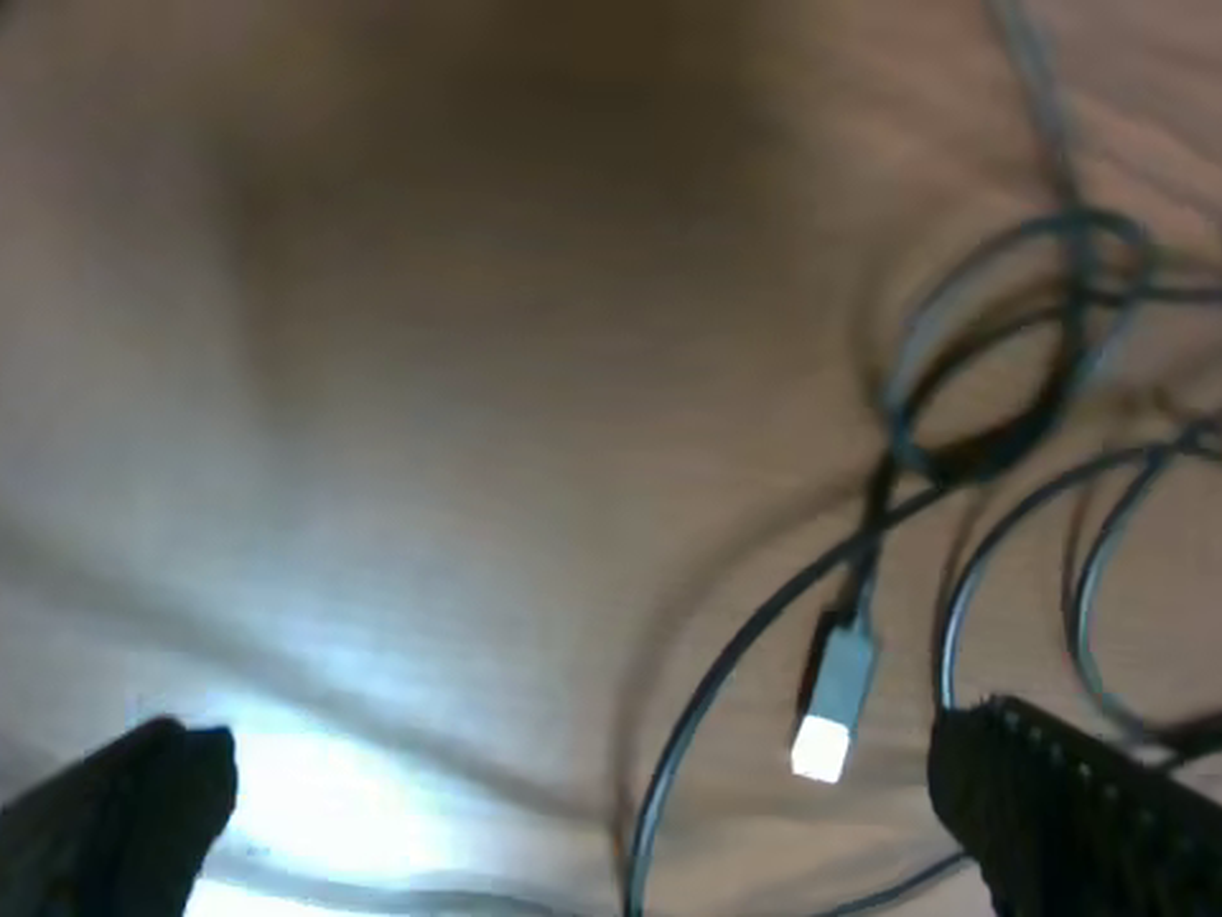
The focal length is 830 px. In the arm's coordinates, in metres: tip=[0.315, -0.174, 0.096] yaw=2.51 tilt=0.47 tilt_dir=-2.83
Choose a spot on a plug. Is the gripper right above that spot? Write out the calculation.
Plug: at (846, 653)
Where the gripper would land: (450, 569)
Gap right in the picture ≈ 0.107 m
Gap up in the picture ≈ -0.029 m
Picture right, in the arm's axes = (cos(yaw), sin(yaw)) = (cos(2.51), sin(2.51)) = (-0.807, 0.590)
Picture up, in the arm's axes = (-sin(yaw), cos(yaw)) = (-0.590, -0.807)
Move = gap right · picture right + gap up · picture up = 0.107 · (-0.807, 0.590) + (-0.029) · (-0.590, -0.807) = (-0.069, 0.087) m
Target = tip + move = (0.315, -0.174) + (-0.069, 0.087) = (0.246, -0.087) m
Distance to move = √((-0.069)² + 0.087²) = 0.111 m
Lined up (within 0.02 m)? 0.111 ≥ 0.02, so no
